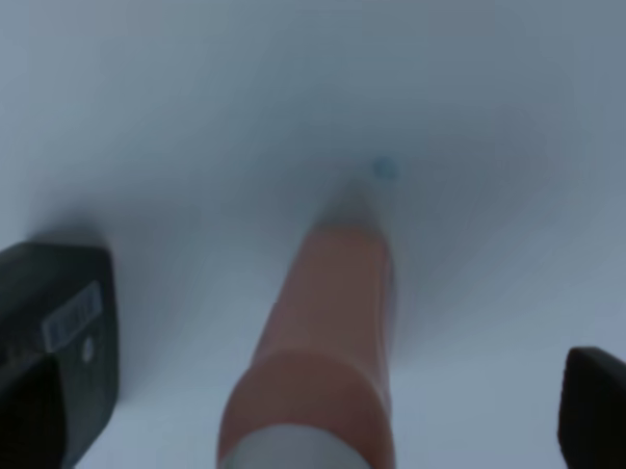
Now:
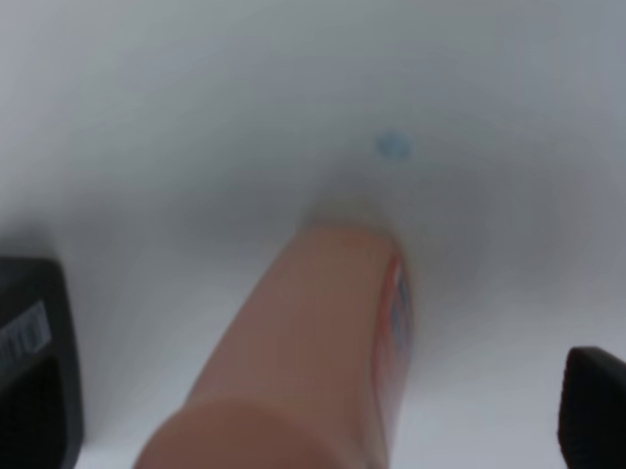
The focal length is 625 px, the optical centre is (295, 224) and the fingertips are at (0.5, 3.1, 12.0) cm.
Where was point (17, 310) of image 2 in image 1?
[80, 286]
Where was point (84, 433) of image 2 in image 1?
[119, 392]
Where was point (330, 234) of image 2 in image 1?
[334, 234]
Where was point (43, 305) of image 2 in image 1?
[98, 284]
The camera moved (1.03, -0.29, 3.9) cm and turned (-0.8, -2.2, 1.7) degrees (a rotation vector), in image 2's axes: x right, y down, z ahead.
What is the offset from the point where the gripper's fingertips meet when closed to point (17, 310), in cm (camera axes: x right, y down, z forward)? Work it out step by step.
In image 1: (80, 286)
Lens distortion: small
Without the rotation = (80, 286) rotated by (0.8, 2.2, -1.7) degrees = (109, 282)
Shift in x = 109 - 17 = 92 px
Pixels from centre = 109 - 295 = -186 px
Depth = (focal length * move right - pixels from centre * move ahead) / shift = (625 * 1.03 - (-186) * 3.9) / 92 = (643.75 - (-725.4)) / 92 = 1369.15 / 92 = 14.9 cm
Right of the camera = (x - centre x) * depth / focal length = (17 - 295) * 14.9 / 625 = -6.6 cm
Down from the camera = (y - centre y) * depth / focal length = (310 - 224) * 14.9 / 625 = 2.1 cm
From the fingertips = (right, down, depth) - fingertips = (-6.6, 2.1, 14.9) - (0.5, 3.1, 12.0) = (-7.1, -1.0, 2.9) cm
Between the fingers? no
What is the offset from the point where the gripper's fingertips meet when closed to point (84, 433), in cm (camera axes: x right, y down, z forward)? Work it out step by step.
In image 1: (119, 392)
Lens distortion: small
Without the rotation = (119, 392) rotated by (0.8, 2.2, -1.7) degrees = (150, 386)
Shift in x = 150 - 84 = 66 px
Pixels from centre = 150 - 295 = -145 px
Depth = (focal length * move right - pixels from centre * move ahead) / shift = (625 * 1.03 - (-145) * 3.9) / 66 = (643.75 - (-565.5)) / 66 = 1209.25 / 66 = 18.3 cm
Right of the camera = (x - centre x) * depth / focal length = (84 - 295) * 18.3 / 625 = -6.2 cm
Down from the camera = (y - centre y) * depth / focal length = (433 - 224) * 18.3 / 625 = 6.1 cm
From the fingertips = (right, down, depth) - fingertips = (-6.2, 6.1, 18.3) - (0.5, 3.1, 12.0) = (-6.7, 3.0, 6.3) cm
Between the fingers? no
